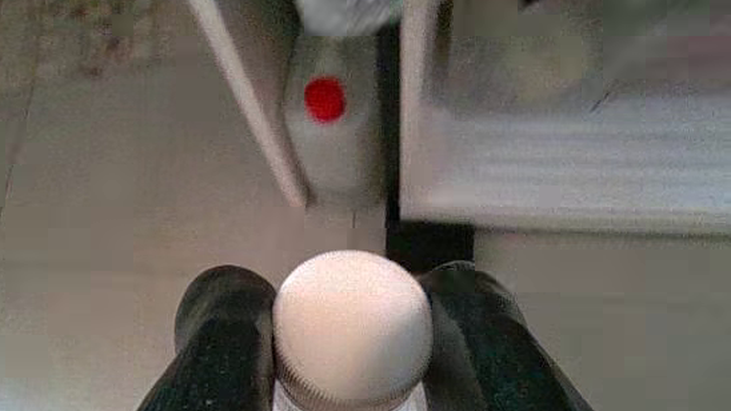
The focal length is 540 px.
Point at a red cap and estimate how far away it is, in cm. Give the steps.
Location: (323, 94)
Opposite edges: (324, 78), (324, 122)
Size in pixels = 122 - 78 = 44 px
True size ≈ 4.0 cm
Distance from the camera = focal length · true size / size in pixels = 540 · 4.0 / 44 = 49.1 cm
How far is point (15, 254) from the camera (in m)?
0.83
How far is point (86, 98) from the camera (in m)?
0.87
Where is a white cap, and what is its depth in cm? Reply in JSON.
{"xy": [352, 314], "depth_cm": 8.7}
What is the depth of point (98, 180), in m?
0.83
